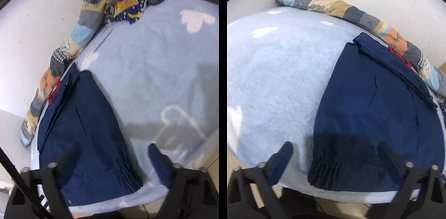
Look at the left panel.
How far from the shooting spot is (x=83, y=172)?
0.183 m

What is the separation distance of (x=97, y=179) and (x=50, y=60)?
51.16 inches

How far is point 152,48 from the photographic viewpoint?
16.8 centimetres

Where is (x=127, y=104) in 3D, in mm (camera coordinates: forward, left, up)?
(168, -29, 8)

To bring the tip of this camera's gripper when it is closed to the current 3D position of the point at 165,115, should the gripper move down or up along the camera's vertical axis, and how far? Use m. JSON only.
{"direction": "up", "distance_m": 0.038}

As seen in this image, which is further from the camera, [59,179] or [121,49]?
[121,49]

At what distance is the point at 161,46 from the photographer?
0.154 metres

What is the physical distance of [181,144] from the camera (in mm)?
93

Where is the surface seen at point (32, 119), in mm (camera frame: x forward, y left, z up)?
(820, 769, -87)

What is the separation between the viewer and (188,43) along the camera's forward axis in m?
0.109

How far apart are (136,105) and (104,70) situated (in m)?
0.150

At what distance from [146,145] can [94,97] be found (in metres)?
0.151

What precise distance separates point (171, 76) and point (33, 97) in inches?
62.13

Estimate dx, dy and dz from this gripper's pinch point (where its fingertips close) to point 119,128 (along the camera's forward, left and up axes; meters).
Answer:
(0.033, -0.008, 0.014)

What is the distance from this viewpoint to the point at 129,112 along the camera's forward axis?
161mm

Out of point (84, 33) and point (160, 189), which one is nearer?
point (160, 189)

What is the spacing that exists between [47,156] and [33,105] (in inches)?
24.67

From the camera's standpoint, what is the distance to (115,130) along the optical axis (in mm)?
160

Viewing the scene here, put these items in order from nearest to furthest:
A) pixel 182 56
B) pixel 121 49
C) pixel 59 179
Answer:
pixel 59 179 → pixel 182 56 → pixel 121 49

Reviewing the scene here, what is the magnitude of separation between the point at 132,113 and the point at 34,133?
118.1 cm

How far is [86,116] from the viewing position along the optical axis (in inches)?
9.01

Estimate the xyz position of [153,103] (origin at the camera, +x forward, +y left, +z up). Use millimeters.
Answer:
(137, -62, 9)

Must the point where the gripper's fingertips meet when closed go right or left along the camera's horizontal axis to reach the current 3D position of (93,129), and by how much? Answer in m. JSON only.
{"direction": "left", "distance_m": 0.038}

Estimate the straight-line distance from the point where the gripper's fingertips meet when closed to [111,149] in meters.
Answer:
0.031

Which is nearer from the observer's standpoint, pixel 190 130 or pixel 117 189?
pixel 190 130

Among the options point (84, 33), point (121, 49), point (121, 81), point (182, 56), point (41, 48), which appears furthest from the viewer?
point (41, 48)

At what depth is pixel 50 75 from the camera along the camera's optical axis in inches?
25.03
